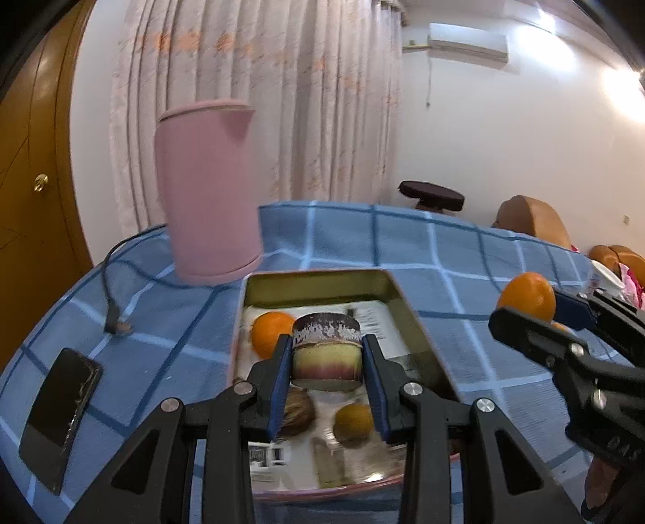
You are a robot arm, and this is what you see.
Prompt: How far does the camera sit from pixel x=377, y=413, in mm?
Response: The camera is 75 mm from pixel x=377, y=413.

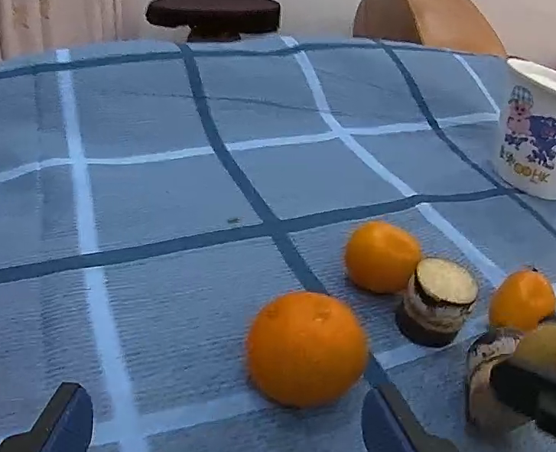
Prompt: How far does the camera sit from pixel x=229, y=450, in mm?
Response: The camera is 158 mm from pixel x=229, y=450.

